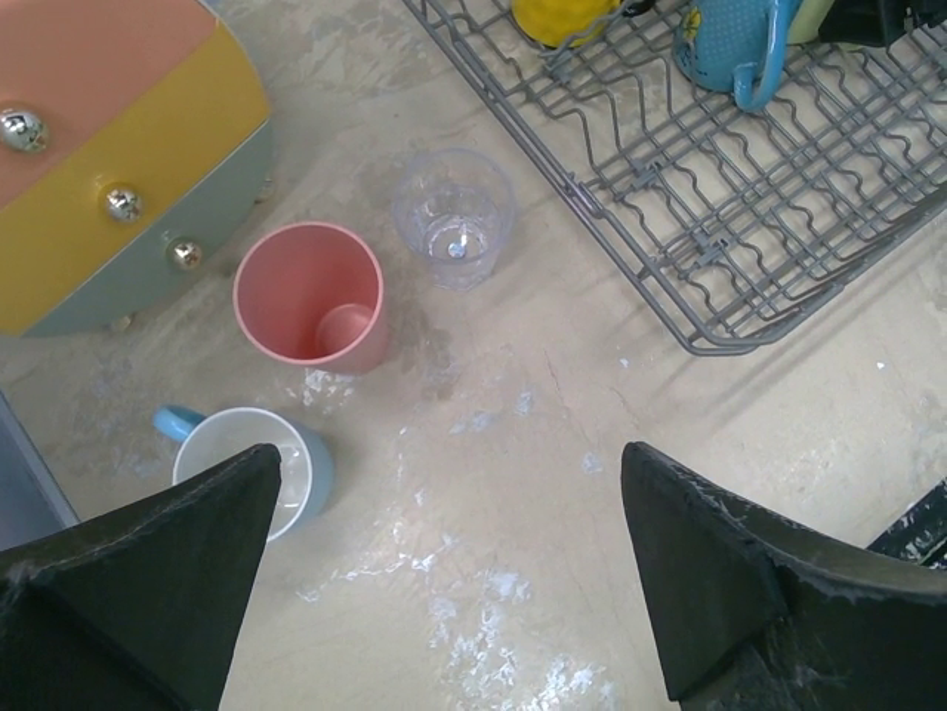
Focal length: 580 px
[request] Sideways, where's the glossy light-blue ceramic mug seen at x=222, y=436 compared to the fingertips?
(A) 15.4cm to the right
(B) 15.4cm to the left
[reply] (B) 15.4cm to the left
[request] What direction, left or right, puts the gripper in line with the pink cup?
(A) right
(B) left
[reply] (B) left
